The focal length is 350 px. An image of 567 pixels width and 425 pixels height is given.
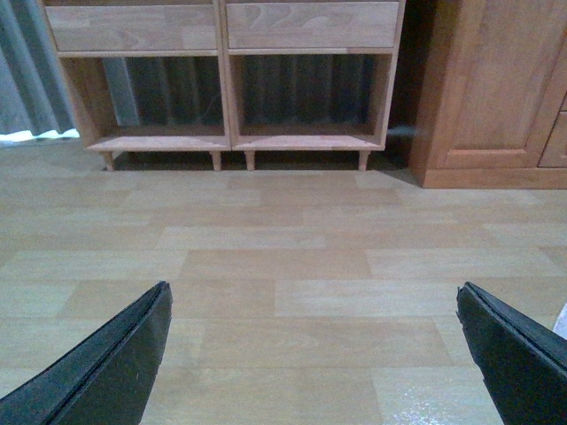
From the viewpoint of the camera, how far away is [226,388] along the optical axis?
0.637 meters

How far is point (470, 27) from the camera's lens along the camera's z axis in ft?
3.404

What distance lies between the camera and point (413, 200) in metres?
1.204

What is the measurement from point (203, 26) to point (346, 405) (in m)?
1.174

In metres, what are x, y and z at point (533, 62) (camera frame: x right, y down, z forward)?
(0.779, -0.482, 1.089)

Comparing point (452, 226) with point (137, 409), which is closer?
point (137, 409)

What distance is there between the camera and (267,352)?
2.303 feet

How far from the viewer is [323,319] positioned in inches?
30.54

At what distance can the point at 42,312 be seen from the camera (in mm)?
787

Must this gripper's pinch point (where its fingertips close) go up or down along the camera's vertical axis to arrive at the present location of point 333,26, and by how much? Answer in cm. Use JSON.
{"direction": "up", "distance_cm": 65.3}

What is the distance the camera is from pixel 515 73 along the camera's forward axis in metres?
1.109

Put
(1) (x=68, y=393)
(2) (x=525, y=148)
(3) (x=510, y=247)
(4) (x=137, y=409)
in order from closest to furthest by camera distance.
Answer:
(1) (x=68, y=393)
(4) (x=137, y=409)
(3) (x=510, y=247)
(2) (x=525, y=148)

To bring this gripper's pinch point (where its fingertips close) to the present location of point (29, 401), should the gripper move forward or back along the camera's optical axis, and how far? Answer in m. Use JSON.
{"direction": "back", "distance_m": 0.039}

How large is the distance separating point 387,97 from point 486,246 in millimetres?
641

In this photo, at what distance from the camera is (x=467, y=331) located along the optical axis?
0.316 feet

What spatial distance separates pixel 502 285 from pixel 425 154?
57.7cm

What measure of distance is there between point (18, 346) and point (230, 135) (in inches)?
37.46

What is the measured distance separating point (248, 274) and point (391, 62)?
890 millimetres

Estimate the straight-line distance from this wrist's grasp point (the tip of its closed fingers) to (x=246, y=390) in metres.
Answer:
0.610

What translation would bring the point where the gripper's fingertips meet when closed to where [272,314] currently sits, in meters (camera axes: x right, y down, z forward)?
(-0.033, 0.197, 0.688)

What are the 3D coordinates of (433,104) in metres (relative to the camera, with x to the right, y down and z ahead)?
(0.514, -0.387, 1.202)

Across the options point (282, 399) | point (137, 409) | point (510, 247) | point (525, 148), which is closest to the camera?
point (137, 409)

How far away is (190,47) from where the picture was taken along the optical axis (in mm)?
1202

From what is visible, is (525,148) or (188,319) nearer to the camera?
(188,319)

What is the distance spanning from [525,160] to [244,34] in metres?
1.088

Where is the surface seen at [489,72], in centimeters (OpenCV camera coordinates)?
(65.1, -45.8, 110.6)

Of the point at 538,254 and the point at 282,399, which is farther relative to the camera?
the point at 538,254
